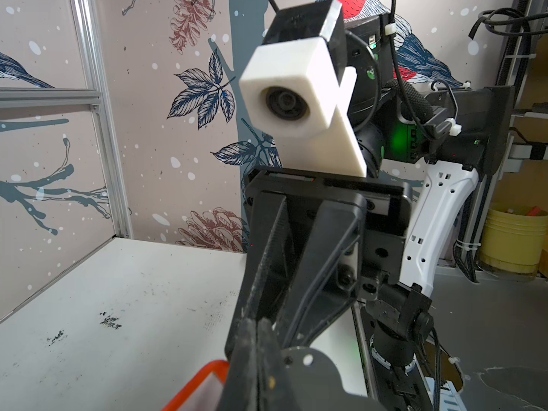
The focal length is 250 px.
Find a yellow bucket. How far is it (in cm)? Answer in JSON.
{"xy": [514, 239], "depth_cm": 58.7}
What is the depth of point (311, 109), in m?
0.104
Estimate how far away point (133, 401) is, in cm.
38.7
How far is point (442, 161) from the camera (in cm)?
39.4
